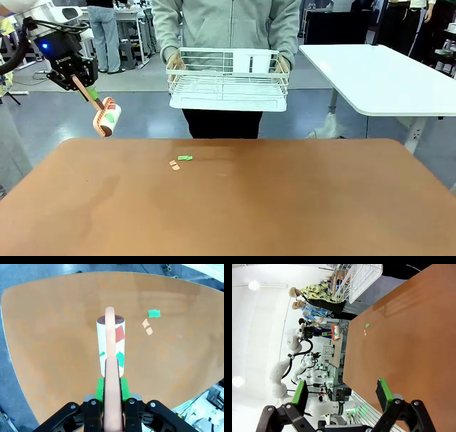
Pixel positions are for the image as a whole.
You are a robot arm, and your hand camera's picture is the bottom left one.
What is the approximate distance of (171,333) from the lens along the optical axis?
1.459 feet

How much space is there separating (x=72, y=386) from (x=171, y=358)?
37.2 cm

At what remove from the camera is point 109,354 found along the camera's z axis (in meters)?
0.150

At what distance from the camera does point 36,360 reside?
330mm

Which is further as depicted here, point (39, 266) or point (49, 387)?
point (39, 266)

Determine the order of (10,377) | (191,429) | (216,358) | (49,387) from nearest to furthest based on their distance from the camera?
(191,429), (49,387), (216,358), (10,377)

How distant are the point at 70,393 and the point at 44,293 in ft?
1.005

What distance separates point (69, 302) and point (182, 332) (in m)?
0.411

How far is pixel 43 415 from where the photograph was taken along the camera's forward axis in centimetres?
37.7

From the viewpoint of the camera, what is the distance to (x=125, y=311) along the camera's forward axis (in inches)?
14.66

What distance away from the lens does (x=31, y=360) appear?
326 mm

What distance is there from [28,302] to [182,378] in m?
0.647

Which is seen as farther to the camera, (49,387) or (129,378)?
(129,378)

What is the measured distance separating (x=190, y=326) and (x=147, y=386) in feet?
0.968

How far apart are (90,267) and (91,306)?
93.4cm

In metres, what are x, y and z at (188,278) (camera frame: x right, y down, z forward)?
(0.980, -0.894, 1.321)

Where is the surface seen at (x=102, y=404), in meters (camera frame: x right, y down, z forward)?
(-0.008, 0.050, 0.109)

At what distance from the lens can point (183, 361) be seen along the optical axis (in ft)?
1.645

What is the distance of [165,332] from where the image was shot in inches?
17.12

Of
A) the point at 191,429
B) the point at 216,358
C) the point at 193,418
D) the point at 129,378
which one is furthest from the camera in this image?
the point at 193,418

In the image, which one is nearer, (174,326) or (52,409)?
(52,409)

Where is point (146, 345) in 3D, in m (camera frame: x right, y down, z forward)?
(0.114, -0.009, 0.424)

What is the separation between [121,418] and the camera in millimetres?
97
